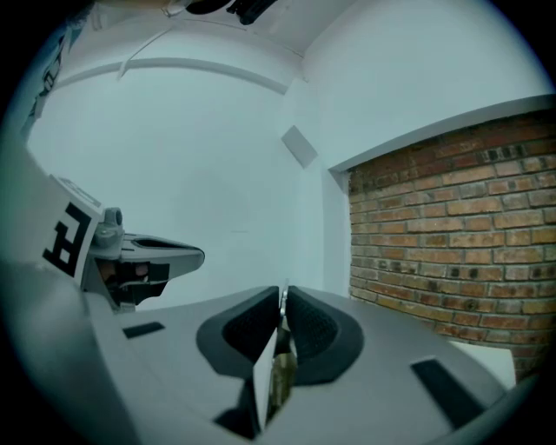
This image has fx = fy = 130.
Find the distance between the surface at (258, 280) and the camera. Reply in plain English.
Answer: Close to 60.1 centimeters.
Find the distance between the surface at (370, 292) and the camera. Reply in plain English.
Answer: Close to 55.7 centimeters.
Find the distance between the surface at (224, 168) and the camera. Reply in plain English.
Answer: Close to 57.6 centimeters.
